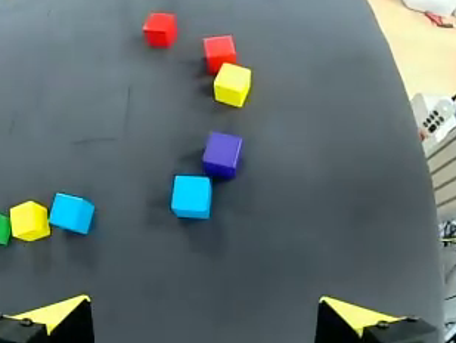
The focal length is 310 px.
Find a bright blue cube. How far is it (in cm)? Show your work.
Pixel: (191, 189)
Edges: (191, 176), (191, 218)
Apparent size = 218 - 176 = 42 px
Actual size: about 3.5 cm
Distance = focal length * actual size / apparent size = 310 * 3.5 / 42 = 25.8 cm
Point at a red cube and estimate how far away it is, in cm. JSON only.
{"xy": [161, 25], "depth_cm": 32.8}
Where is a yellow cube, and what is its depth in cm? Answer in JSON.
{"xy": [233, 79], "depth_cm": 29.5}
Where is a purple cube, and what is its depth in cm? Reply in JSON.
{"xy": [223, 148], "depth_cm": 27.4}
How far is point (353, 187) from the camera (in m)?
0.282
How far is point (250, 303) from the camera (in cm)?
25.9
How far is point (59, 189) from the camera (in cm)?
31.0
